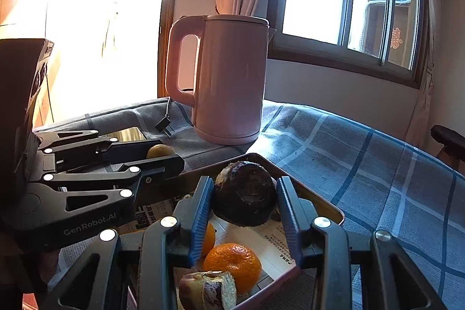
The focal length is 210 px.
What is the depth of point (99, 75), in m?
1.004
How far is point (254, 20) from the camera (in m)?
0.313
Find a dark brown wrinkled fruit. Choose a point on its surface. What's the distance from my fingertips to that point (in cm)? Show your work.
Where the fingertips would meet: at (245, 185), depth ≈ 12.9 cm
Dark brown wrinkled fruit: at (245, 194), depth ≈ 11.1 cm
Ahead = object depth - fingertip depth = 11.1 - 12.9 = -1.8 cm
Right of the fingertips ≈ 0.0 cm
Down from the fingertips ≈ 0.0 cm
Straight-line distance = √(ahead² + right² + down²) = √((-1.8)² + 0.0² + 0.0²) = 1.8 cm
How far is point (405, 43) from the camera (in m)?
1.522
